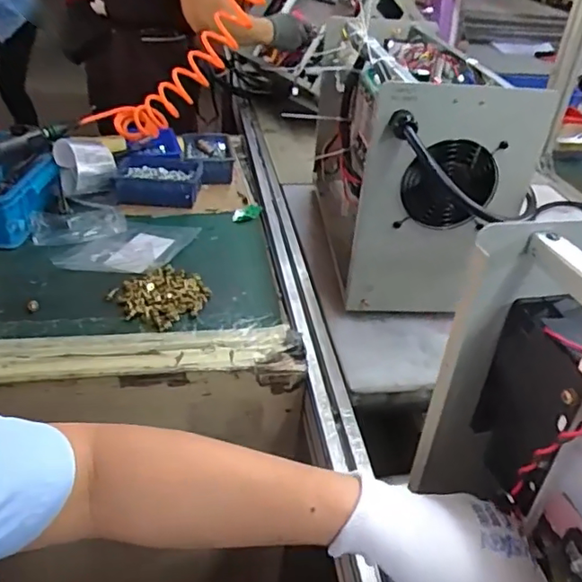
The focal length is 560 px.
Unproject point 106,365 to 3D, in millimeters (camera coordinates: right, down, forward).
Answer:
(-211, 86, 639)

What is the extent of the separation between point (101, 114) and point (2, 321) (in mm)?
559

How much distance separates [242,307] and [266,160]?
0.665m

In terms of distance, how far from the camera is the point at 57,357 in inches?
25.46

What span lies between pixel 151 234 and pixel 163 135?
0.304 meters

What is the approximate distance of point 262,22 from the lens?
1.273 m

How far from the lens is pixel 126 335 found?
68.7cm

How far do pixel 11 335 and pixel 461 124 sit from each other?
585 millimetres

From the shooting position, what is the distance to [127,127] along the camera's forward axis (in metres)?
1.120

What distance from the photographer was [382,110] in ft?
2.045

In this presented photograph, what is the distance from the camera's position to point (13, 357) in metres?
0.643

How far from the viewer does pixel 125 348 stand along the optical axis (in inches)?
26.11

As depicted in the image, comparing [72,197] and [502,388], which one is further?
[72,197]

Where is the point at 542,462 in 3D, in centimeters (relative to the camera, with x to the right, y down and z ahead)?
(15.0, 10.2, 33.2)

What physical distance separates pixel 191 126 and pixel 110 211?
293 mm

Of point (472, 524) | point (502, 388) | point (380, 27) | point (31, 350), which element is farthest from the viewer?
point (380, 27)

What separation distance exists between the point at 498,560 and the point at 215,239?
2.241 feet

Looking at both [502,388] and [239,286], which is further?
[239,286]

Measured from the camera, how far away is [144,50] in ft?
4.411

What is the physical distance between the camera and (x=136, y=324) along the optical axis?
2.326ft

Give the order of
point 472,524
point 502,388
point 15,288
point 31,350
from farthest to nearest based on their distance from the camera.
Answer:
point 15,288 > point 31,350 > point 502,388 > point 472,524

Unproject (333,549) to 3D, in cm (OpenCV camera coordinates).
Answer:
(2.6, 15.9, 34.5)

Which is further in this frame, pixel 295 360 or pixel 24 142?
pixel 24 142
